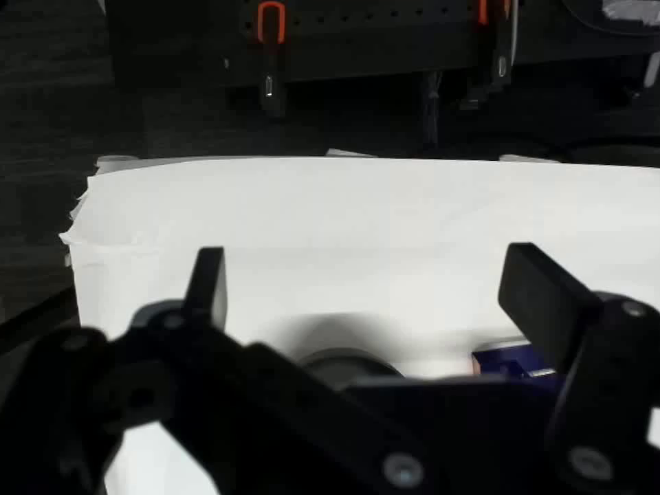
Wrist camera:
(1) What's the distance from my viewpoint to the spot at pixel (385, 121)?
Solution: ~136.4 centimetres.
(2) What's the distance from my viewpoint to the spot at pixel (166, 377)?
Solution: ~10.2 centimetres.
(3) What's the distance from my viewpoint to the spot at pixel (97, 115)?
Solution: ~139.3 centimetres.
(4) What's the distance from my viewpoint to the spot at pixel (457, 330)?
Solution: ~60.4 centimetres.
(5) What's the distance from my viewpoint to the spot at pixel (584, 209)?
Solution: ~59.4 centimetres.
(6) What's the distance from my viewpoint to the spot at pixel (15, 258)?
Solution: ~146.4 centimetres.
